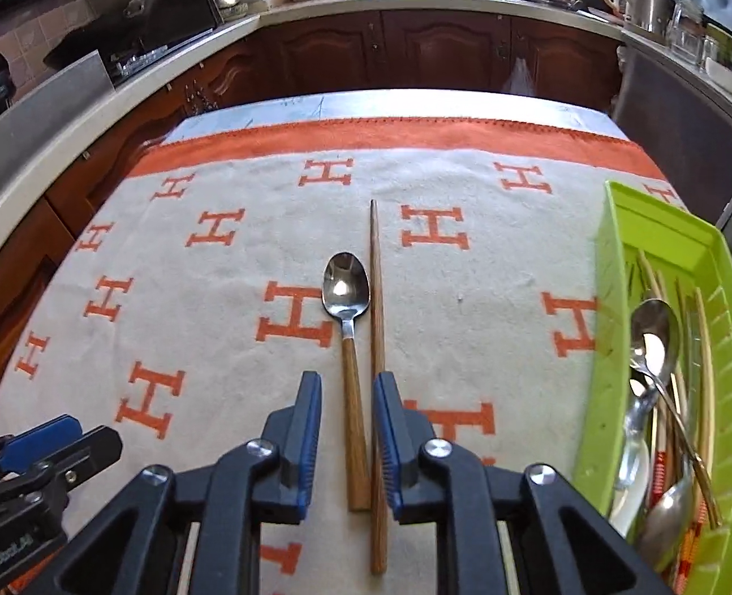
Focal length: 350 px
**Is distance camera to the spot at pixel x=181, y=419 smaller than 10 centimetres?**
no

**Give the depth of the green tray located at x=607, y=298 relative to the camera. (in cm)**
Close to 16.6 centimetres.

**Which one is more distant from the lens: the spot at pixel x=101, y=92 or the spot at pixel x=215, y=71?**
The more distant is the spot at pixel x=215, y=71.

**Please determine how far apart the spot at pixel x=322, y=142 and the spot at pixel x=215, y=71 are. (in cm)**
~55.3 centimetres

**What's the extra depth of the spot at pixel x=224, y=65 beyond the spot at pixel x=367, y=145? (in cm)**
Looks like 32.9 centimetres.

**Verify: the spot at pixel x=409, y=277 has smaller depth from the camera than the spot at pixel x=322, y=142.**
yes

